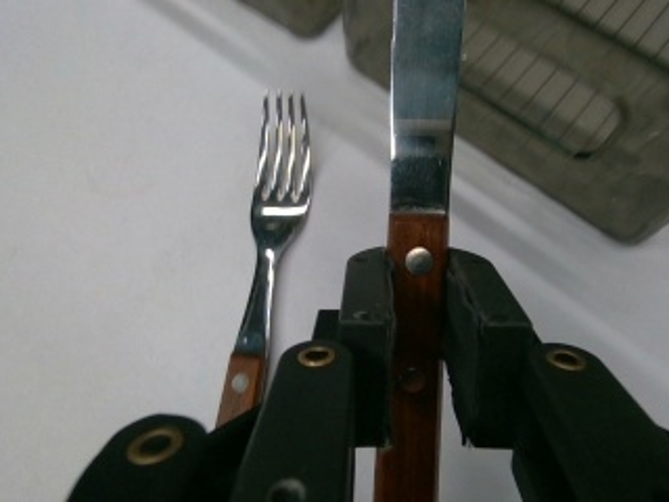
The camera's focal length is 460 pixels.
Judging from the image, how far is the spot at [632, 126] from the spot at [341, 400] in m? Use a full sentence.
Answer:
The direct distance between the spot at [632, 126] and the spot at [341, 400] works out to 0.118 m.
How far does the spot at [423, 419] lie from the point of view of this shot in m? Use a full sentence.
Answer:
Seen from the camera, the spot at [423, 419] lies at a depth of 0.090 m.
The spot at [488, 323] — depth in m? Use a full sentence.
Answer:
From the look of it, the spot at [488, 323] is 0.069 m from the camera.
What is the distance between the camera and the spot at [632, 126] in m? Use a full sentence.
Answer:
The spot at [632, 126] lies at roughly 0.122 m from the camera.
need distance the spot at [400, 88] to the spot at [586, 34]
Give it in m. Use a full sentence.
Answer:
Measured in 3D, the distance from the spot at [400, 88] to the spot at [586, 34] is 0.063 m.
how far away is the spot at [586, 34] from the camera in this shot
Give it in m. Use a full sentence.
Answer:
The depth of the spot at [586, 34] is 0.112 m.
The spot at [400, 88] — depth in m? Use a full sentence.
Answer:
Relative to the camera, the spot at [400, 88] sits at a depth of 0.087 m.
